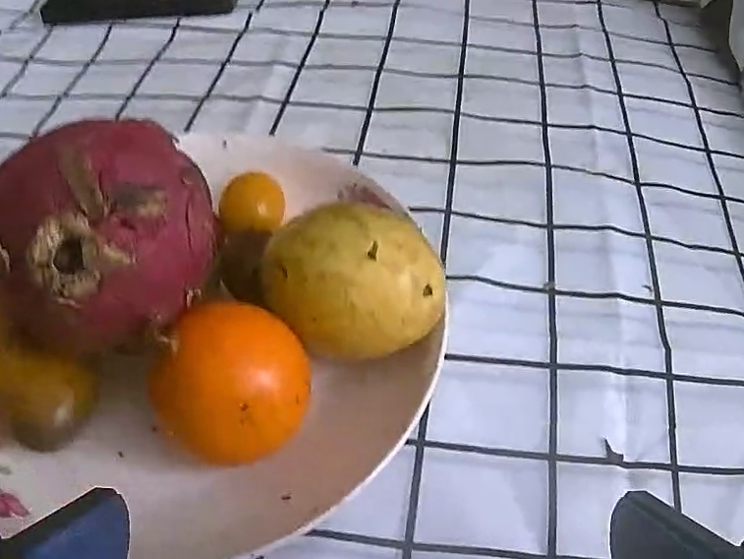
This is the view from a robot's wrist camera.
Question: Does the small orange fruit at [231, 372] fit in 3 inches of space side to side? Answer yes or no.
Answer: Yes

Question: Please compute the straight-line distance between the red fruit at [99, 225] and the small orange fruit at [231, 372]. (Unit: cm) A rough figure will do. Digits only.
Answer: 6

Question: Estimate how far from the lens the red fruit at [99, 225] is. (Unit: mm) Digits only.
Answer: 191

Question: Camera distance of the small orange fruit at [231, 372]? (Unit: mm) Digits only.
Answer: 214

